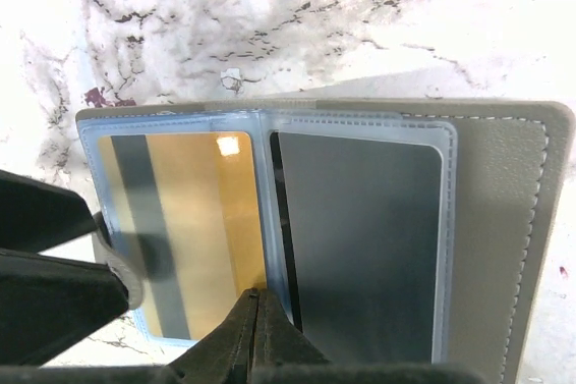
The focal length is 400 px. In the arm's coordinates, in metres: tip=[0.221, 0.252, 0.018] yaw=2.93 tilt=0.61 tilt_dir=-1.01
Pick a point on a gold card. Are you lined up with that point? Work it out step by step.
Gold card: at (183, 187)
Spot straight below the gripper: (271, 289)
Offset right in the picture ≈ -0.023 m
Offset up in the picture ≈ 0.043 m
Picture right, in the arm's axes = (cos(yaw), sin(yaw)) = (cos(2.93), sin(2.93)) = (-0.978, 0.210)
Picture up, in the arm's axes = (-sin(yaw), cos(yaw)) = (-0.210, -0.978)
Move = offset right · picture right + offset up · picture up = -0.023 · (-0.978, 0.210) + 0.043 · (-0.210, -0.978) = (0.013, -0.047) m
New position = tip + move = (0.221, 0.252) + (0.013, -0.047) = (0.234, 0.205) m
Length of the move = √(0.013² + (-0.047)²) = 0.049 m
Lined up (within 0.02 m)? 0.049 ≥ 0.02, so no
